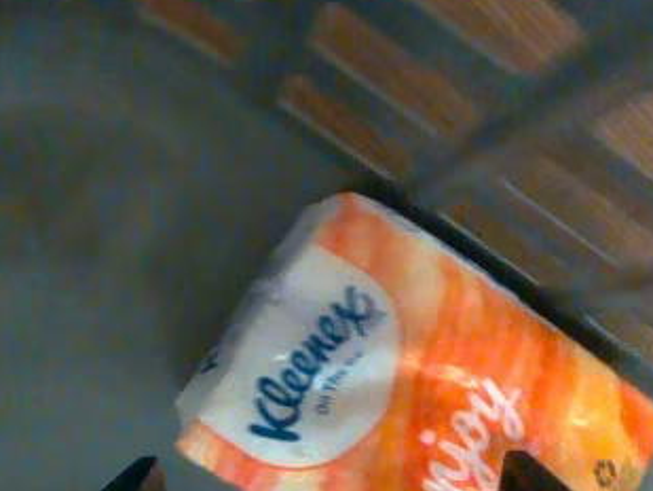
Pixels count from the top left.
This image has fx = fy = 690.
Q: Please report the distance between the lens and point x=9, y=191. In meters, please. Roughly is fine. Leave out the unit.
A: 0.16
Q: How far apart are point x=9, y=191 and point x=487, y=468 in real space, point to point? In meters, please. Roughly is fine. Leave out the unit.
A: 0.13
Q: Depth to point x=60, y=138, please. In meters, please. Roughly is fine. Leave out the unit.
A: 0.17
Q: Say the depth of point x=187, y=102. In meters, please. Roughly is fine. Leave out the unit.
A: 0.17
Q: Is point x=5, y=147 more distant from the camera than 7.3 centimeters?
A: Yes.
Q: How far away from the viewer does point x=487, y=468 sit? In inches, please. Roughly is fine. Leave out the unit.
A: 6
